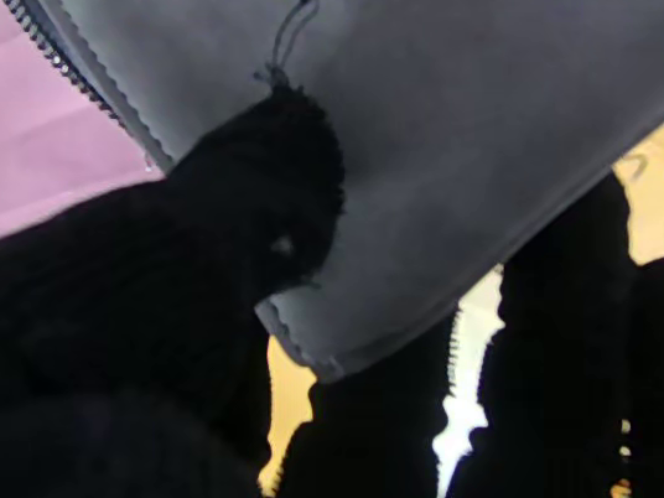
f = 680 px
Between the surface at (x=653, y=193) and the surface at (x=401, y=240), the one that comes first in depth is the surface at (x=401, y=240).
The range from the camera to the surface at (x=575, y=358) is 5 inches.
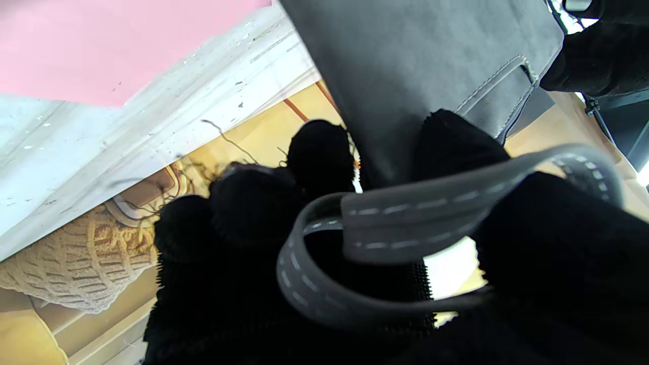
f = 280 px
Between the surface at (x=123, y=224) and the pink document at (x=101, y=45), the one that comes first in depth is the pink document at (x=101, y=45).
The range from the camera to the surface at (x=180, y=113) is 13 inches.
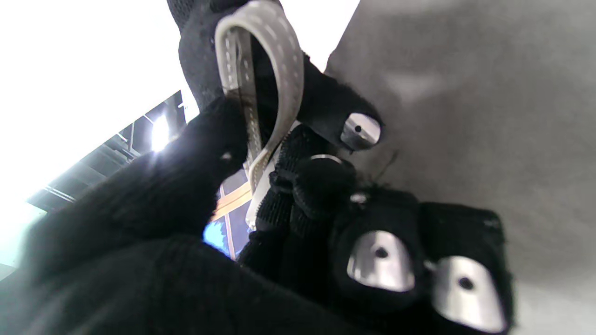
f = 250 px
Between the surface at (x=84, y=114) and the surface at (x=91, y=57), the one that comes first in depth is the surface at (x=91, y=57).
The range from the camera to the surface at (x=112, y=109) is 40 inches.
